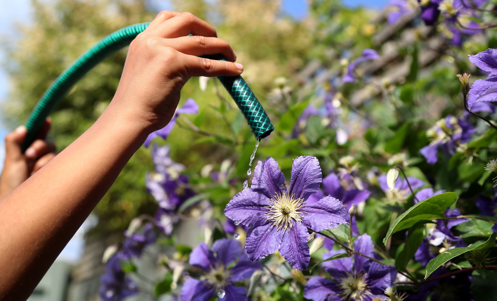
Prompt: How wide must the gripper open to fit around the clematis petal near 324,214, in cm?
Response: I'd say 2 cm.

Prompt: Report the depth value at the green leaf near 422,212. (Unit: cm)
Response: The camera is 31 cm from the green leaf near 422,212.

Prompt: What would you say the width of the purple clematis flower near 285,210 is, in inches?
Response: Best guess: 3 in.

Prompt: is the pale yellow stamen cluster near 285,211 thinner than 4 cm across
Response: Yes.

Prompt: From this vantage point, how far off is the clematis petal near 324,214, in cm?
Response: Maybe 30 cm.

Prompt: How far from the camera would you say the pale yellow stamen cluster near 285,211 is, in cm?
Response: Depth: 32 cm.

